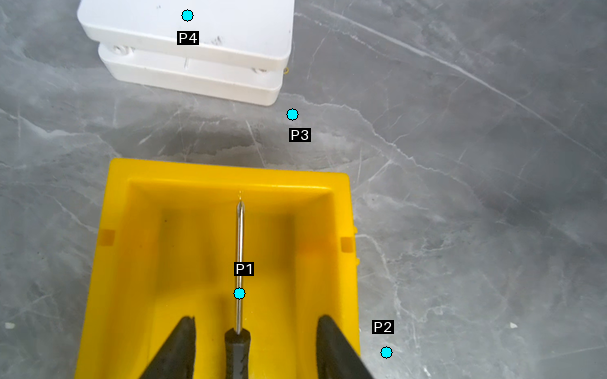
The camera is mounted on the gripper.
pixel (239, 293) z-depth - 0.168 m
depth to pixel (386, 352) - 0.214 m
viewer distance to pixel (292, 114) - 0.236 m
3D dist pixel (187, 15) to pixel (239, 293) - 0.175 m
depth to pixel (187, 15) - 0.169 m
